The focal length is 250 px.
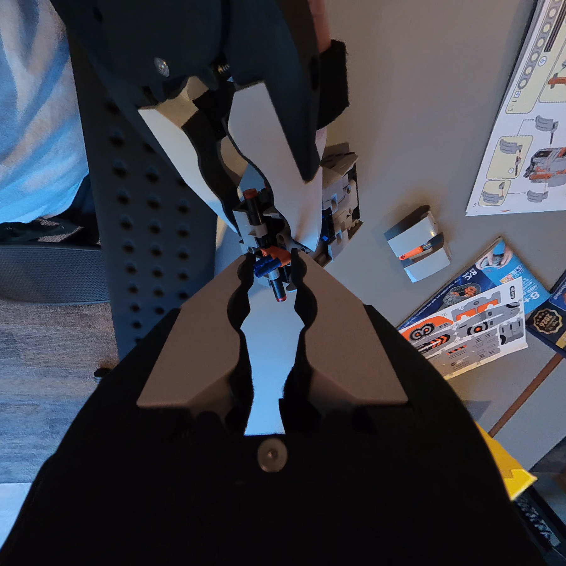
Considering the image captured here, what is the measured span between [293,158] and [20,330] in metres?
1.480

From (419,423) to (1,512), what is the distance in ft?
9.398

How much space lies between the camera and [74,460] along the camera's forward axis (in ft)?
0.173

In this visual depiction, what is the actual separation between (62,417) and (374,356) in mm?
1837

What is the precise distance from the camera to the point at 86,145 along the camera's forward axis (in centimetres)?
18.5

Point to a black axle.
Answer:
(277, 287)

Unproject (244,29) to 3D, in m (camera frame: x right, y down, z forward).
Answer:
(-0.011, -0.072, 0.070)

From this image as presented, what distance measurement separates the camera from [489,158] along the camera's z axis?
0.239 m

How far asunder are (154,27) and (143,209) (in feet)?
0.505

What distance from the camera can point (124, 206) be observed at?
20.5 centimetres

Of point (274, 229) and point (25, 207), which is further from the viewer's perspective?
point (25, 207)

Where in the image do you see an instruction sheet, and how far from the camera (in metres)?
[536,108], 0.221 metres

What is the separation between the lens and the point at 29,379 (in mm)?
1168

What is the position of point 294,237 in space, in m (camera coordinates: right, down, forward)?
(0.007, -0.027, 0.147)

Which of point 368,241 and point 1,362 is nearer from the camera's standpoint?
point 368,241

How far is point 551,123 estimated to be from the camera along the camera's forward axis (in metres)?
0.229

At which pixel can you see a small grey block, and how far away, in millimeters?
(416, 245), 255 millimeters

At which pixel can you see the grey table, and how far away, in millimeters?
(432, 75), 204 millimeters

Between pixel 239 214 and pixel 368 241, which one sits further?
pixel 368 241

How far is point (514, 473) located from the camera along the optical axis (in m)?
0.347

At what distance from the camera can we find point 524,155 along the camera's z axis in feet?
0.791

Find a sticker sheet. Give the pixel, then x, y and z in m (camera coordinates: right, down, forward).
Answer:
(464,323), at (0.235, 0.052, 0.334)
